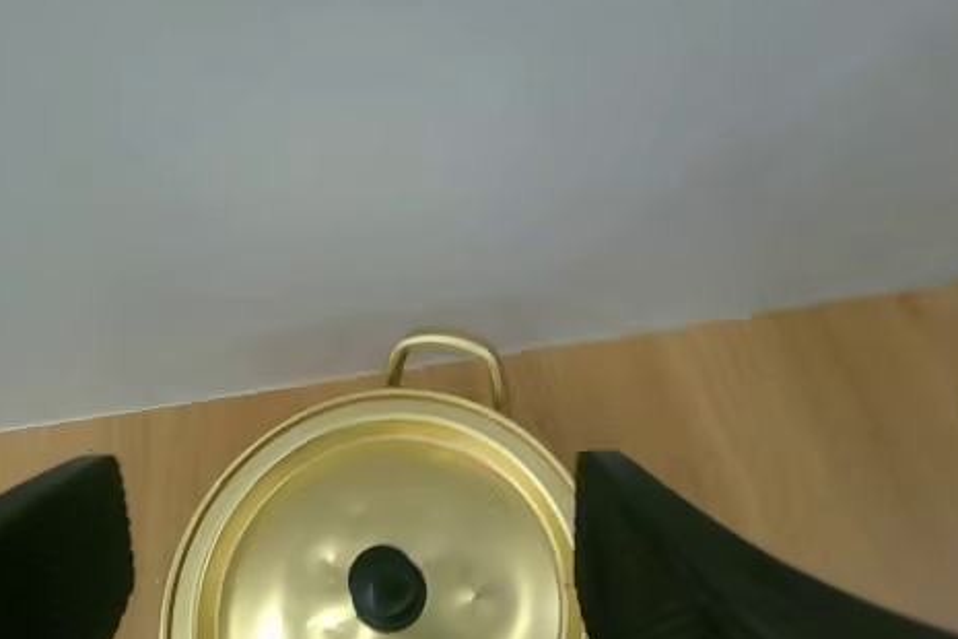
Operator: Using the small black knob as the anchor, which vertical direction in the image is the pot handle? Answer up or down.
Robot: up
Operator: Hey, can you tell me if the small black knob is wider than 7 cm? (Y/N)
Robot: N
